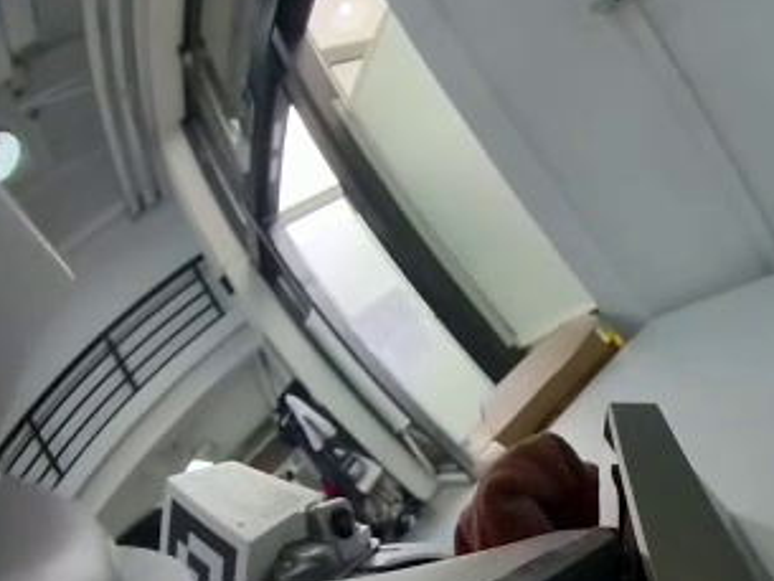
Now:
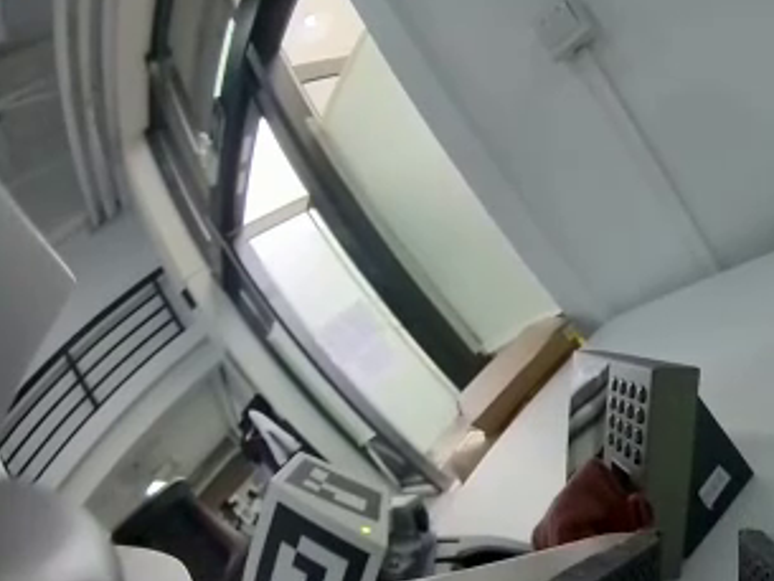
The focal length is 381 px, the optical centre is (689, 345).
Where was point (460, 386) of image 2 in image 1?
[495, 380]
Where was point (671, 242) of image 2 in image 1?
[729, 230]
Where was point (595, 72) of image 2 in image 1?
[639, 23]
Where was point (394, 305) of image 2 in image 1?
[425, 295]
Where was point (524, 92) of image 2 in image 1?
[554, 53]
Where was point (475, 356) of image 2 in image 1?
[510, 349]
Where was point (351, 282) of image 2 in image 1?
[386, 270]
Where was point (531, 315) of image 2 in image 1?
[567, 310]
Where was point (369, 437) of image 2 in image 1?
[404, 424]
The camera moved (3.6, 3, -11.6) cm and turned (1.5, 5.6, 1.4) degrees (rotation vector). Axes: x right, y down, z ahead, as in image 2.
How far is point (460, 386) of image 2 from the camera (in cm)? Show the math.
In image 1: (495, 380)
Lens distortion: too large to triangulate
Depth by eye ≈ 170.9 cm
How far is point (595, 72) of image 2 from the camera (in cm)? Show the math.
In image 1: (639, 23)
Lens distortion: too large to triangulate
Depth by eye ≈ 56.4 cm
